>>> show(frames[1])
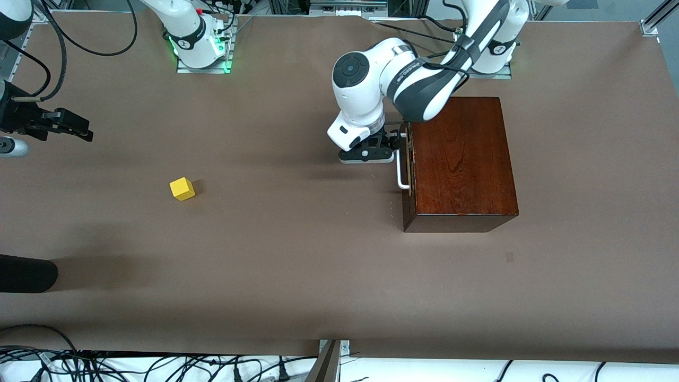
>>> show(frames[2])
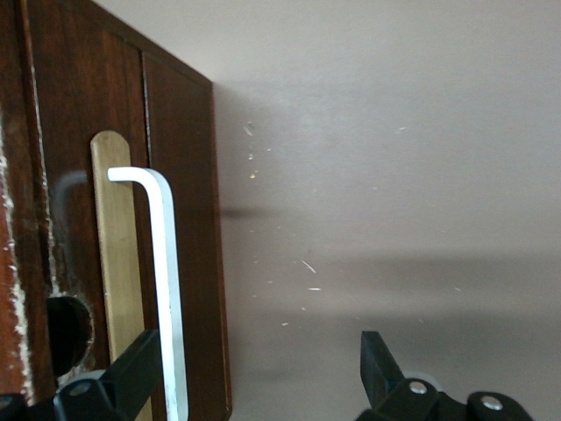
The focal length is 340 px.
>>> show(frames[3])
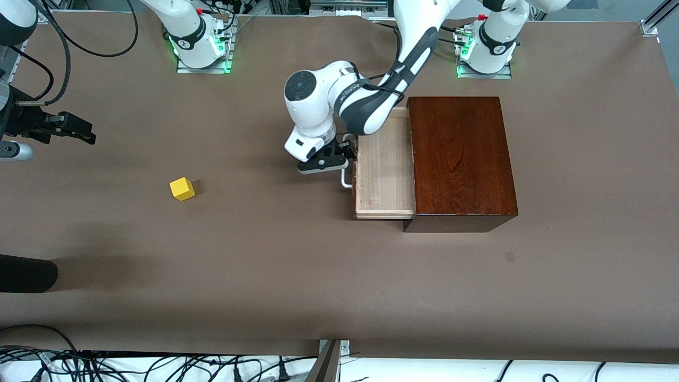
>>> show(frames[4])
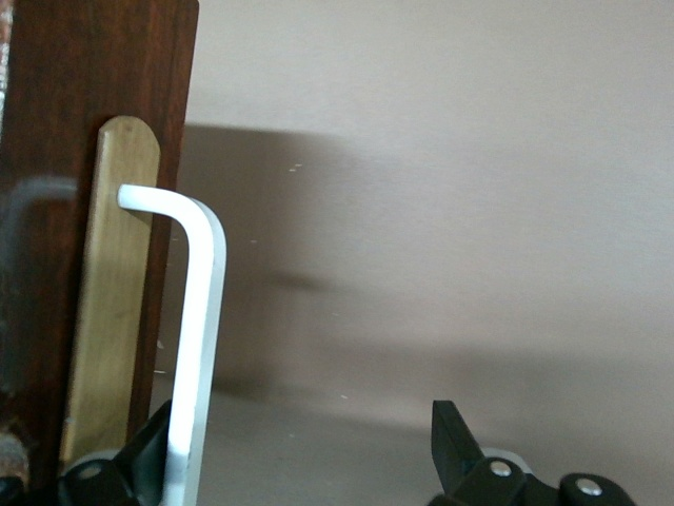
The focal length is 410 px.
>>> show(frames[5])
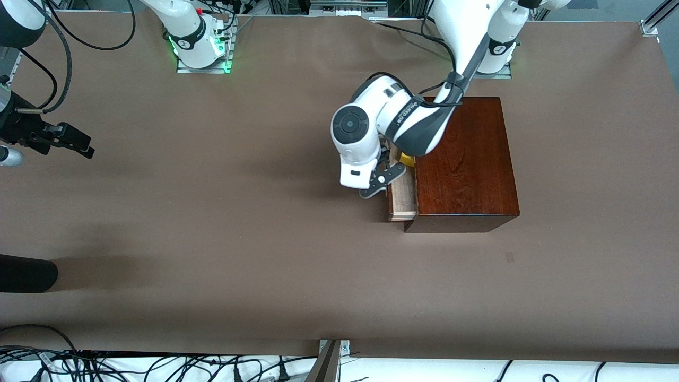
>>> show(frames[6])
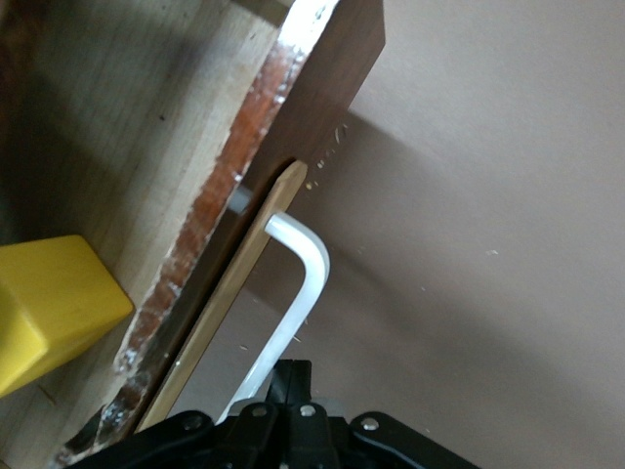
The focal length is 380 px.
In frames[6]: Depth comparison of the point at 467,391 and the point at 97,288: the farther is the point at 467,391.
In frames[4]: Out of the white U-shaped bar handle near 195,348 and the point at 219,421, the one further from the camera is the point at 219,421.
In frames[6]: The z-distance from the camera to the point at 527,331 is 10.7 inches.
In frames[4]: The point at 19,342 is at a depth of 4.0 inches.
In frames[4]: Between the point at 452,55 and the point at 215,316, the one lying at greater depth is the point at 452,55.
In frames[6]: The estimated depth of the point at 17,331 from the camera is 6.5 inches.
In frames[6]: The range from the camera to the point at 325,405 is 9.3 inches.
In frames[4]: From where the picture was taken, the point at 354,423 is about 10.3 inches away.
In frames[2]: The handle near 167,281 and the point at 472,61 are 11.5 inches apart.
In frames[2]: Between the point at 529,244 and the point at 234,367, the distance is 11.9 inches.
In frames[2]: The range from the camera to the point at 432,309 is 12.1 inches.
